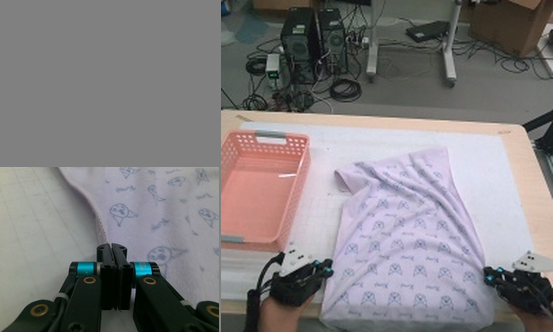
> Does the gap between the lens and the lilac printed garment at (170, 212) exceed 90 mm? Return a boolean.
True
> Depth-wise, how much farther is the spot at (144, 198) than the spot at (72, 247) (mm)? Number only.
52
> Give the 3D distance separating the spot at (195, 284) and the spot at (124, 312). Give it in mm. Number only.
54
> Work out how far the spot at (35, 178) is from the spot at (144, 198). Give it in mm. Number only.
123
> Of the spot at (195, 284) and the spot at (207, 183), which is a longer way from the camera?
spot at (207, 183)
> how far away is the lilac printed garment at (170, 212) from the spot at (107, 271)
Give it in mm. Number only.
127
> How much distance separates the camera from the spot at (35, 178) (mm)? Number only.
155
